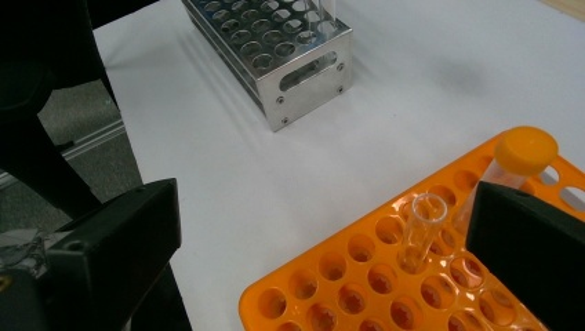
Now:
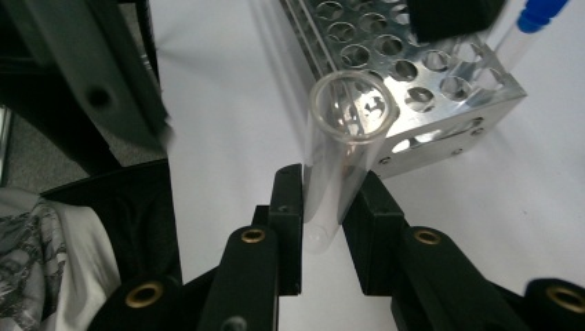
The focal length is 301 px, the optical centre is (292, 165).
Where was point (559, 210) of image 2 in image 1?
[417, 106]
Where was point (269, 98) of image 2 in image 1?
[202, 94]
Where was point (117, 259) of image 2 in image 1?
hidden
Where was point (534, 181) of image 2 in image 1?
[398, 94]
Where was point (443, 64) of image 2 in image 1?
[298, 26]
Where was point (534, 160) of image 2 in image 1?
[396, 81]
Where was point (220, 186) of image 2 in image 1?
[175, 160]
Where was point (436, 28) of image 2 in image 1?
moved
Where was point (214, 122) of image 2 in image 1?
[163, 120]
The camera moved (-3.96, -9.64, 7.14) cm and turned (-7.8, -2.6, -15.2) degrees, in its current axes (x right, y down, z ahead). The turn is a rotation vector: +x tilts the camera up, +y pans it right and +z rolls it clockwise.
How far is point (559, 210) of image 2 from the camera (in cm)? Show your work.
Same point in image 1: (417, 106)
Lens distortion: small
Without the rotation = (417, 106) rotated by (7.8, 2.6, 15.2) degrees = (455, 100)
Disparity in y = 100 - 210 = -110 px
Pixels from centre = 100 - 165 = -65 px
Depth = (focal length × move down - pixels from centre × move ahead) / disparity = (301 × (-9.64) - (-65) × 7.14) / (-110) = (-2901.64 - (-464.1)) / (-110) = -2437.54 / (-110) = 22.2 cm
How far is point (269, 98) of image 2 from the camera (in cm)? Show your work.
Same point in image 1: (202, 94)
Lens distortion: small
Without the rotation = (202, 94) rotated by (7.8, 2.6, 15.2) degrees = (241, 30)
Disparity in y = 30 - 98 = -68 px
Pixels from centre = 30 - 165 = -135 px
Depth = (focal length × move down - pixels from centre × move ahead) / disparity = (301 × (-9.64) - (-135) × 7.14) / (-68) = (-2901.64 - (-963.9)) / (-68) = -1937.74 / (-68) = 28.5 cm
